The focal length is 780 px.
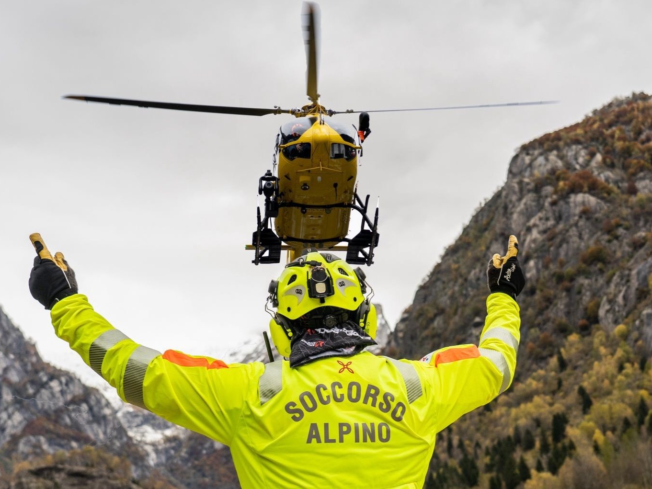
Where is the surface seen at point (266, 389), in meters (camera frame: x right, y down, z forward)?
(-0.32, 0.79, 4.22)

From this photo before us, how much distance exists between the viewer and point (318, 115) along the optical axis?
16.1 m

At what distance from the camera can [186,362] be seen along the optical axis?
14.1ft

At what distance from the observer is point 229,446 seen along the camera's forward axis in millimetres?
4305

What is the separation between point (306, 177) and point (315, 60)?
2.32 meters

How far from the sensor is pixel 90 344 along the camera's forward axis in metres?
4.41

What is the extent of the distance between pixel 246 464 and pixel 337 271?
127 centimetres

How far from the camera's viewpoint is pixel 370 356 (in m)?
4.57

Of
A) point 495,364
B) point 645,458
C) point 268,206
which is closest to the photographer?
point 495,364

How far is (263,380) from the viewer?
14.0 feet

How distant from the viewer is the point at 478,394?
4745 mm

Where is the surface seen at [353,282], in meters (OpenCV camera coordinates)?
(0.17, 0.23, 4.76)

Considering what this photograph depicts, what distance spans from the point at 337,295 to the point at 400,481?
43.9 inches

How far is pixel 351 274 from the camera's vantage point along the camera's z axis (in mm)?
4838

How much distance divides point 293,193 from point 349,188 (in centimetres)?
118

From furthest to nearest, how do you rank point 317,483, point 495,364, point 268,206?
point 268,206 > point 495,364 > point 317,483

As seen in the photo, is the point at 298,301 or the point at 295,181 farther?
the point at 295,181

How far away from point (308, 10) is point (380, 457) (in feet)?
32.4

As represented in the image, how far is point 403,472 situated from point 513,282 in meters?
1.81

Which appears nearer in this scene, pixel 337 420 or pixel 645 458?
pixel 337 420

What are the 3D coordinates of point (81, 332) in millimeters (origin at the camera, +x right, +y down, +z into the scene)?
(-1400, 504, 4473)

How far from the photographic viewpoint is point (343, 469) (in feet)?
13.7

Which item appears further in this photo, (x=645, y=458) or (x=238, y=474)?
(x=645, y=458)
